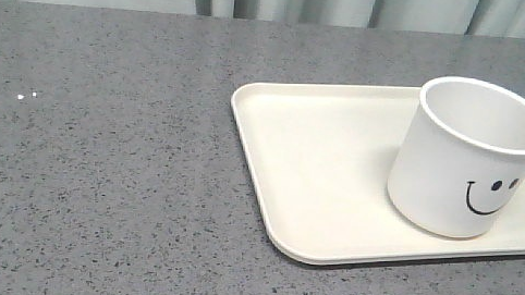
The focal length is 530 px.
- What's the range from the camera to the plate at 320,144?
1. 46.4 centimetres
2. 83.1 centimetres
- 1. 46.4 centimetres
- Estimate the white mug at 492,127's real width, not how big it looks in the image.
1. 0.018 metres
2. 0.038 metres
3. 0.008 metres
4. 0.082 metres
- 4. 0.082 metres
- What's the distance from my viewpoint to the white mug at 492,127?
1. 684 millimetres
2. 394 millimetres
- 2. 394 millimetres
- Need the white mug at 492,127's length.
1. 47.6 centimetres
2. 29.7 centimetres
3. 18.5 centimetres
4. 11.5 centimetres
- 4. 11.5 centimetres
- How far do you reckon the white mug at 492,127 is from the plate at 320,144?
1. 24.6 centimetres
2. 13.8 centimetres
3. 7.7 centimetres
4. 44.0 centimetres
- 2. 13.8 centimetres
